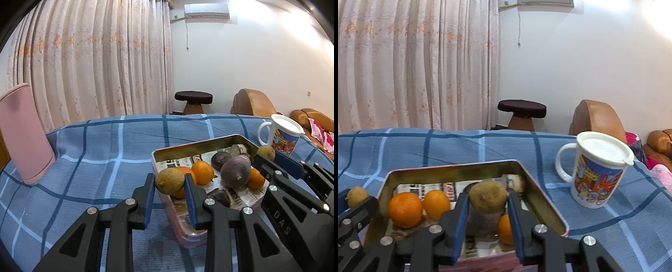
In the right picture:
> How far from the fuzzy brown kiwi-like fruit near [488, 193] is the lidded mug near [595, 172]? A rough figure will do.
162mm
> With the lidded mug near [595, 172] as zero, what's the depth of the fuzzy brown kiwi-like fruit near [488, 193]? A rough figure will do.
-85mm
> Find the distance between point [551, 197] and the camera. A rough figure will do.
245mm
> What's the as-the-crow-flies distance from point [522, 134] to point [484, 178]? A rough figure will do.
120mm
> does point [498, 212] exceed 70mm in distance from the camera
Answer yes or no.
Yes
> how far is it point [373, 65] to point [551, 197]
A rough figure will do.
1333mm
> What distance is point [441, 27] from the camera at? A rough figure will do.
1244mm
